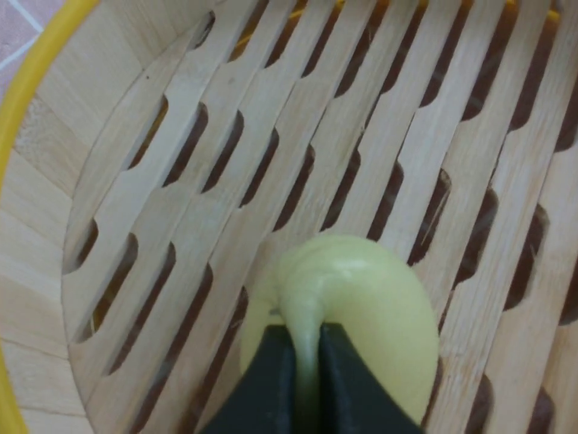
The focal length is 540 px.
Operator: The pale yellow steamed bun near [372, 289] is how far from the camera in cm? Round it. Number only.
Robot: 13
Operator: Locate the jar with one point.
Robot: jar not visible
